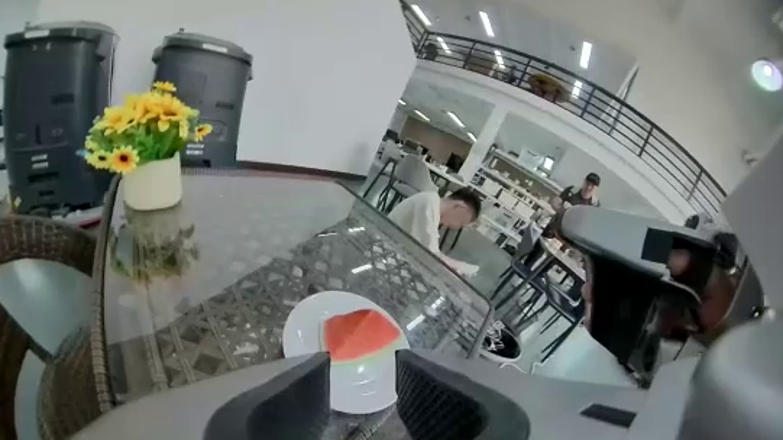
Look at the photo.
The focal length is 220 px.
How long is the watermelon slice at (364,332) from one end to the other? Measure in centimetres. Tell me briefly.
7.1 cm or so.

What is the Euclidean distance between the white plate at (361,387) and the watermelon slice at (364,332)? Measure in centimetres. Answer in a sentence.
I get 6.1 cm.

